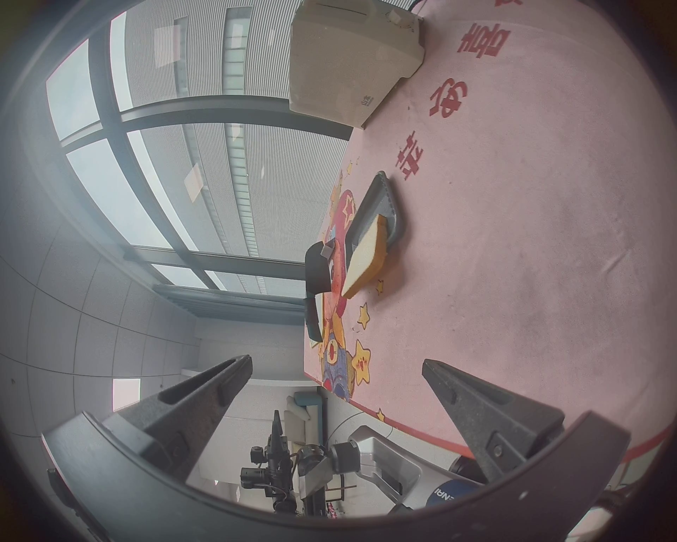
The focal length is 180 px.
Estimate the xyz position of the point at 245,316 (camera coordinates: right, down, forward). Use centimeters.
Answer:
(-158.5, 77.3, 287.9)

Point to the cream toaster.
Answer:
(353,56)

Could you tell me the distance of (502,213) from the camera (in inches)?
3.12

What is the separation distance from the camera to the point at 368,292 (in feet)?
0.818

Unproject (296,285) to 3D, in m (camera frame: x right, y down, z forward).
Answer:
(-0.523, 0.184, 2.241)

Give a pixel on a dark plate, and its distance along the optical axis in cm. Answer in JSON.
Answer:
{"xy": [379, 202], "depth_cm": 23.4}

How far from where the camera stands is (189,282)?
6.861 feet

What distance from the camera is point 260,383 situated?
2.932 metres

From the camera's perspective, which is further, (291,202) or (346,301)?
(291,202)

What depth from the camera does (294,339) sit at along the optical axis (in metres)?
3.537

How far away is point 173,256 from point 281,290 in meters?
1.345

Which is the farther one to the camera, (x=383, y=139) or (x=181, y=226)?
(x=181, y=226)

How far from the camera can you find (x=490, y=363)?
77mm

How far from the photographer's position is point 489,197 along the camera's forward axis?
8.7cm

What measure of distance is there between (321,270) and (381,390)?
0.339 meters

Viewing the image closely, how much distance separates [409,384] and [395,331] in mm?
53

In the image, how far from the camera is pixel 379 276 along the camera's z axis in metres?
0.222

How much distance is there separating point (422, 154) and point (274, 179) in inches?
38.06
